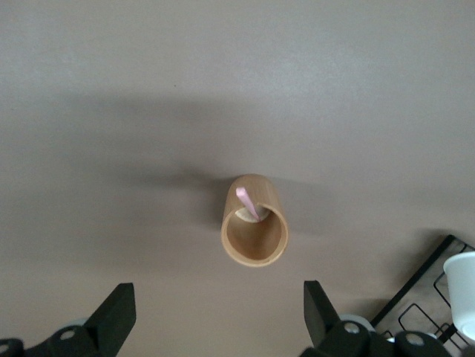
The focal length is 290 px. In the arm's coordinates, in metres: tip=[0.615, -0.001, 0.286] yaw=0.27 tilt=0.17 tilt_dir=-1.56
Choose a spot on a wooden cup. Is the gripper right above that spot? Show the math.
Wooden cup: pixel (254, 223)
Spot straight below the gripper: (238, 166)
Error right in the picture ≈ 0.025 m
Error up in the picture ≈ -0.086 m
Picture right, in the arm's axes = (cos(yaw), sin(yaw)) = (cos(0.27), sin(0.27)) = (0.964, 0.267)
Picture up, in the arm's axes = (-sin(yaw), cos(yaw)) = (-0.267, 0.964)
Move = error right * picture right + error up * picture up = 0.025 * (0.964, 0.267) + (-0.086) * (-0.267, 0.964) = (0.047, -0.076) m
New position = tip + move = (0.615, -0.001) + (0.047, -0.076) = (0.662, -0.077) m
Length of the move = sqrt(0.047^2 + (-0.076)^2) = 0.089 m
Lined up (within 0.02 m)? 0.089 >= 0.02, so no
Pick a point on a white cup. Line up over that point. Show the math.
White cup: pixel (463, 291)
Spot straight below the gripper: (238, 166)
Error right in the picture ≈ 0.288 m
Error up in the picture ≈ -0.136 m
Picture right, in the arm's axes = (cos(yaw), sin(yaw)) = (cos(0.27), sin(0.27)) = (0.964, 0.267)
Picture up, in the arm's axes = (-sin(yaw), cos(yaw)) = (-0.267, 0.964)
Move = error right * picture right + error up * picture up = 0.288 * (0.964, 0.267) + (-0.136) * (-0.267, 0.964) = (0.314, -0.054) m
New position = tip + move = (0.615, -0.001) + (0.314, -0.054) = (0.929, -0.055) m
Length of the move = sqrt(0.314^2 + (-0.054)^2) = 0.319 m
Lined up before moving (within 0.02 m)? 0.319 >= 0.02, so no
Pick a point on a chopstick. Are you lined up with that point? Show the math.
Chopstick: pixel (245, 199)
Spot straight below the gripper: (238, 166)
Error right in the picture ≈ 0.012 m
Error up in the picture ≈ -0.010 m
Picture right, in the arm's axes = (cos(yaw), sin(yaw)) = (cos(0.27), sin(0.27)) = (0.964, 0.267)
Picture up, in the arm's axes = (-sin(yaw), cos(yaw)) = (-0.267, 0.964)
Move = error right * picture right + error up * picture up = 0.012 * (0.964, 0.267) + (-0.010) * (-0.267, 0.964) = (0.014, -0.006) m
New position = tip + move = (0.615, -0.001) + (0.014, -0.006) = (0.629, -0.007) m
Length of the move = sqrt(0.014^2 + (-0.006)^2) = 0.015 m
Lined up (within 0.02 m)? 0.015 < 0.02, so yes
